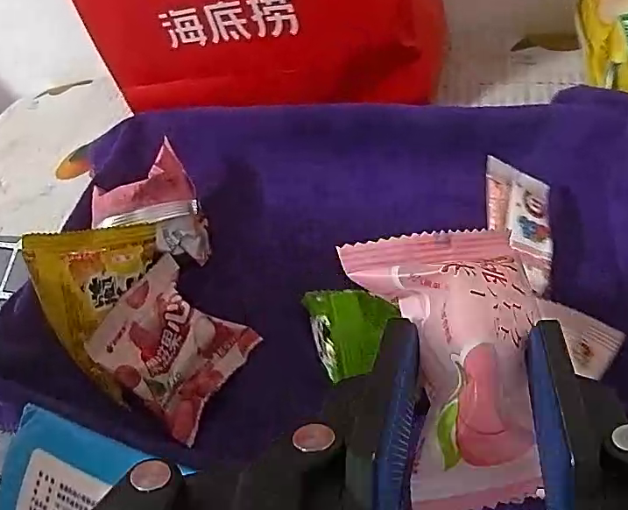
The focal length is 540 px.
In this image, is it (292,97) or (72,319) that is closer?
(72,319)

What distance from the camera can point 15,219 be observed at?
39.6 centimetres

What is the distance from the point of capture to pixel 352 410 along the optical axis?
0.091 m

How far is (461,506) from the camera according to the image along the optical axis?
10.9 cm

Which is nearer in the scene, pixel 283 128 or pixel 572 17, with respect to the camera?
pixel 283 128

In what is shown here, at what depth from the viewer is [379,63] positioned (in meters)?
0.295

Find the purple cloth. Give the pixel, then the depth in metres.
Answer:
[374,163], 0.296 metres

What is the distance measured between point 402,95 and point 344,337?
18.0 centimetres

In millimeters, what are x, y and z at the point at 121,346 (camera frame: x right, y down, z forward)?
(-94, 44, 246)

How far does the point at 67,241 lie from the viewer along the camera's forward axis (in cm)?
23.9

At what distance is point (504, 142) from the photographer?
26.3 centimetres

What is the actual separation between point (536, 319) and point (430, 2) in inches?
10.53

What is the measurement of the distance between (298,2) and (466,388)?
0.234m

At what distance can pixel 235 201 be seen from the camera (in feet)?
1.048

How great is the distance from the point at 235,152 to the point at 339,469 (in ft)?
0.893

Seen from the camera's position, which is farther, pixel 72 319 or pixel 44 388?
pixel 44 388

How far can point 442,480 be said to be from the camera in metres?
0.109

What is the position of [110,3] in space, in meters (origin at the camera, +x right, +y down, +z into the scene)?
(-0.141, -0.151, 0.306)
